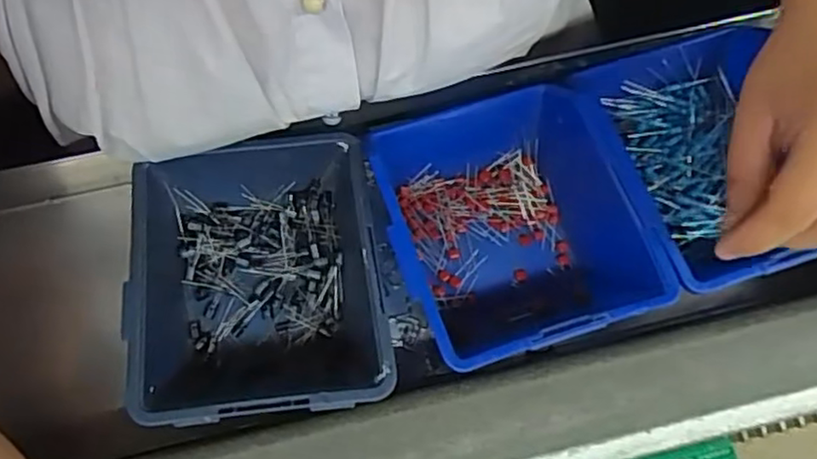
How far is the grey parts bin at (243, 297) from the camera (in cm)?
34.2
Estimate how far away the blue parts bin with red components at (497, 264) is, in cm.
35.2
